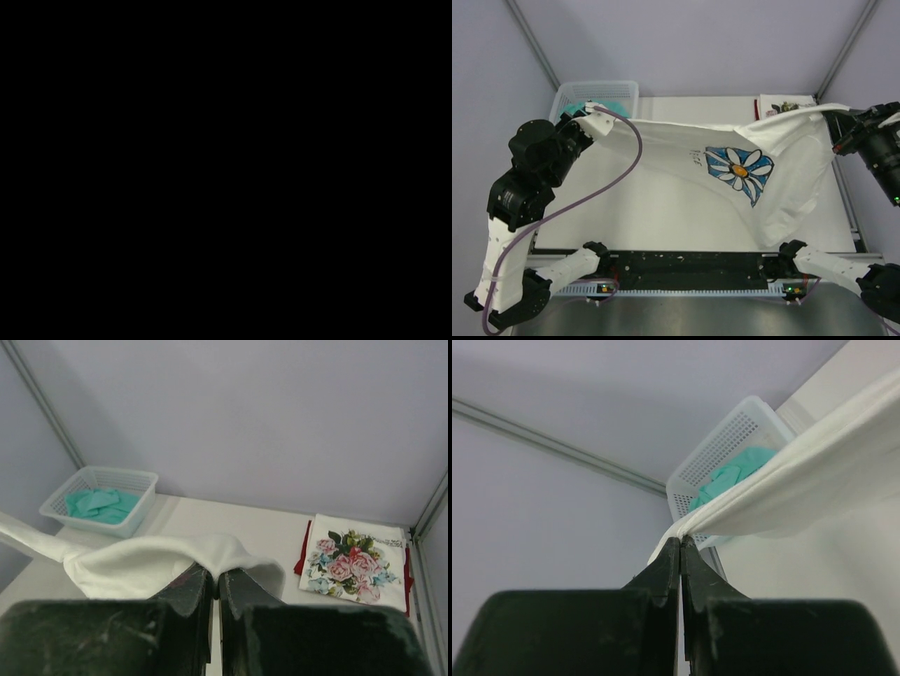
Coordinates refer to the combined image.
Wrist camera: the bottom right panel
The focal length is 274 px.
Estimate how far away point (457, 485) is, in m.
0.447
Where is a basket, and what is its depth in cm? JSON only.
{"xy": [725, 445], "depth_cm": 73.6}
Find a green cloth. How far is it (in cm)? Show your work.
Position in the image: (732, 474)
Edge pixels: (690, 503), (766, 449)
Size in the image = sqrt((766 - 690)**2 + (503 - 449)**2) = 93 px
Real size ~ 25.7 cm
Distance from the camera = focal length * real size / size in the image = 274 * 25.7 / 93 = 75.7 cm
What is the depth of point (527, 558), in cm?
45.2
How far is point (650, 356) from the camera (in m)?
0.557
